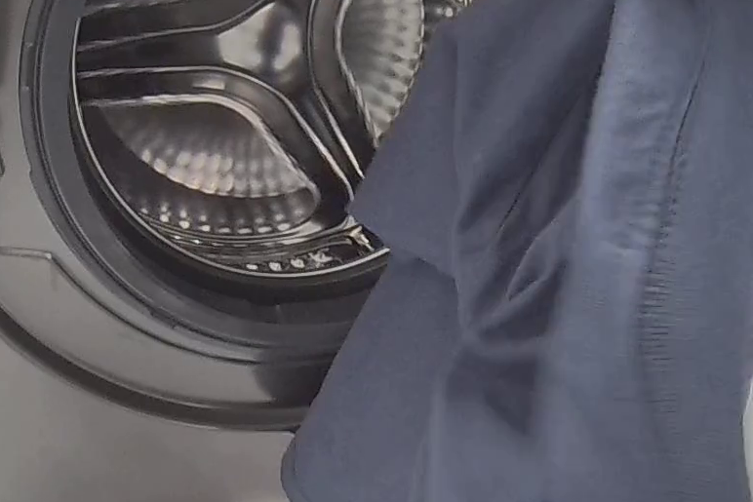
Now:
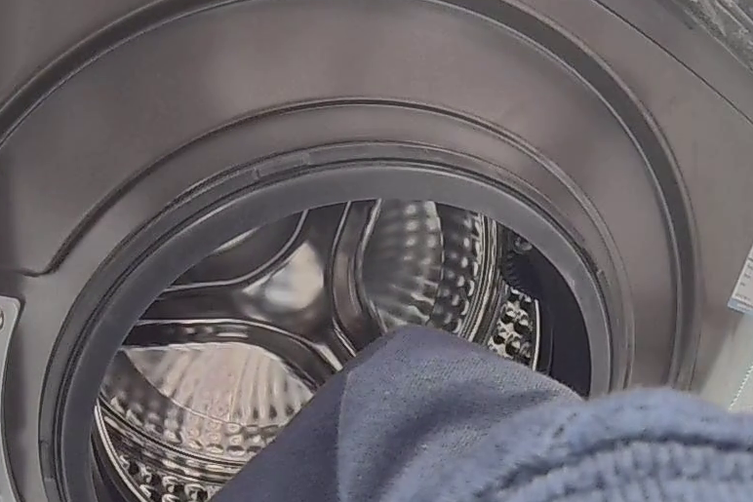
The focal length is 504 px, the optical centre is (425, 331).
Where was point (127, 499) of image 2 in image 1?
[101, 187]
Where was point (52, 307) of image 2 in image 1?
out of view
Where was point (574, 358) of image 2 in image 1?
hidden
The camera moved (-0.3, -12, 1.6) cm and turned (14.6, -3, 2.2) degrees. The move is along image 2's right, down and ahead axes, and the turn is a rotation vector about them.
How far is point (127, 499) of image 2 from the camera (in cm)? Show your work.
Match in image 1: (101, 187)
Lens distortion: too large to triangulate
Estimated depth ≈ 28.1 cm
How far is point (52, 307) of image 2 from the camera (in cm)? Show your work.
Match in image 1: out of view, so can't triangulate
Estimated depth ≈ 17.5 cm
